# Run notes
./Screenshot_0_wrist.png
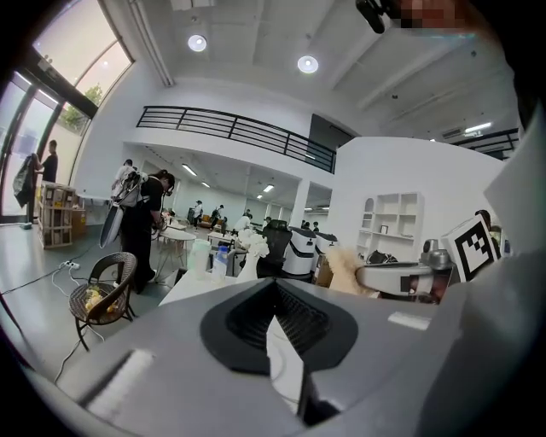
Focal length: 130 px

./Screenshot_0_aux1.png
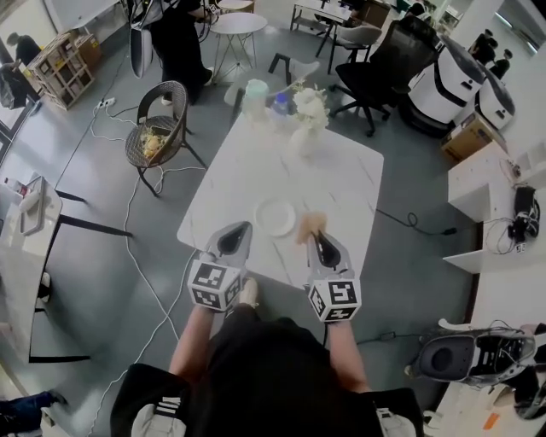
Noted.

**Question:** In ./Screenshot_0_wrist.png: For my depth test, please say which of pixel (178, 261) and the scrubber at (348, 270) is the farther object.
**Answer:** I'd go with pixel (178, 261).

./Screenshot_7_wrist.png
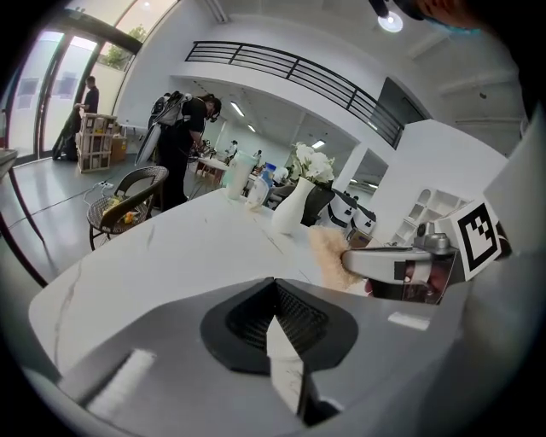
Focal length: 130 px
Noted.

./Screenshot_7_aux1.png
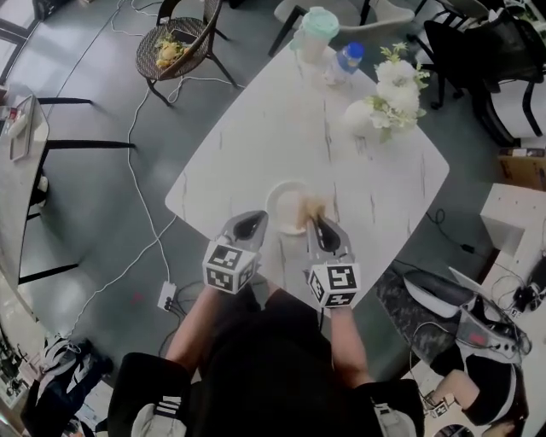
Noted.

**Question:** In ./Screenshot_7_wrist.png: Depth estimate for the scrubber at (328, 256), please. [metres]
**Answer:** The depth is 0.14 meters.

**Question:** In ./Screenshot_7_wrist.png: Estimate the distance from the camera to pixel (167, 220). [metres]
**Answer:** About 0.24 meters.

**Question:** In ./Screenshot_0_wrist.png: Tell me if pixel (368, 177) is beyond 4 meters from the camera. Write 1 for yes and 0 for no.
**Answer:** 0

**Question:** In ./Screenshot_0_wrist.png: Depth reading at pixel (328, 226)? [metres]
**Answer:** Around 3.36 meters.

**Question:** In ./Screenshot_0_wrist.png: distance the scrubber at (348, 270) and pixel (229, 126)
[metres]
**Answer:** They're about 4.07 meters apart.

